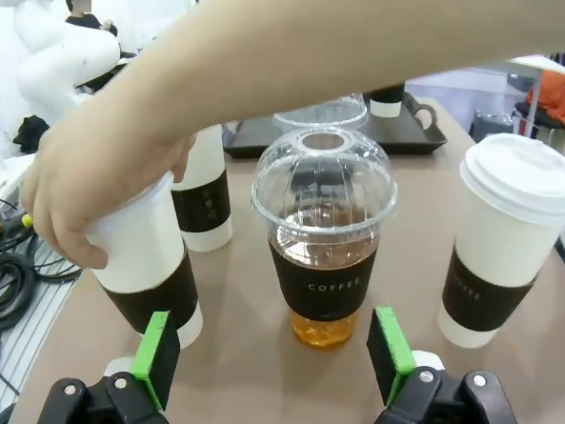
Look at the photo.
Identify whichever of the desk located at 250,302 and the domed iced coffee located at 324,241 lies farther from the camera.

the desk

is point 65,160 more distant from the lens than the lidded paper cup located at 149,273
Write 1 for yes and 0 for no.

0

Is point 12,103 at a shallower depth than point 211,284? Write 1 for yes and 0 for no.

0

